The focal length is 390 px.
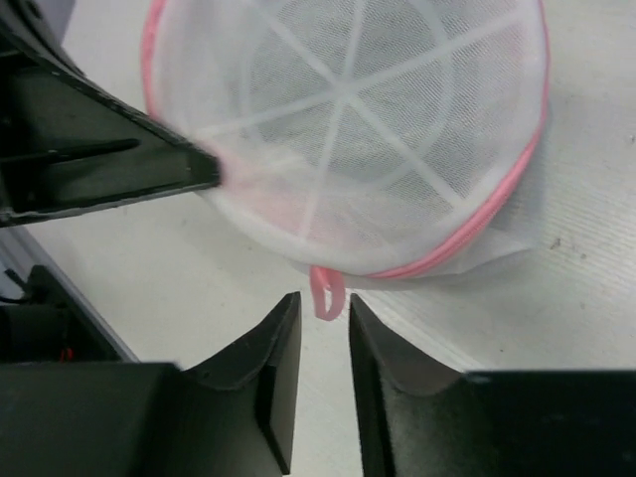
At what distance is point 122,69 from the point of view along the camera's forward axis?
17.44 inches

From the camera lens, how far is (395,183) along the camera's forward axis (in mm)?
148

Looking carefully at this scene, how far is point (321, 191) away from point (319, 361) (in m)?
0.170

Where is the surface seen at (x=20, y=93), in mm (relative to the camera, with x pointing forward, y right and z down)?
(154, -122, -60)

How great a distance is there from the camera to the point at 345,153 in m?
0.152

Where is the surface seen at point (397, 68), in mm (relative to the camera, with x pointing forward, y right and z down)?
(143, 26, -65)

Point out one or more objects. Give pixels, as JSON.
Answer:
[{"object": "mesh", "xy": [347, 110]}]

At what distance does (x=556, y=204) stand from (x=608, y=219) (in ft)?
0.084

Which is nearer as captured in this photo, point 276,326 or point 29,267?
point 276,326

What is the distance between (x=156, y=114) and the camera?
6.71 inches

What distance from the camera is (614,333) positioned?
20.1 cm

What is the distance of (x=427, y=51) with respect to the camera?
0.456 ft

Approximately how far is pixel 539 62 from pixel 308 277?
0.206 meters

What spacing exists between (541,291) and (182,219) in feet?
1.000

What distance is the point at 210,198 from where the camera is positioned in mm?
179

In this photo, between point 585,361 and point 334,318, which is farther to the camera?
point 334,318

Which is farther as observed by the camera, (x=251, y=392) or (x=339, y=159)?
(x=339, y=159)

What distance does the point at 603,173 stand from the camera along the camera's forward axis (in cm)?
20.9
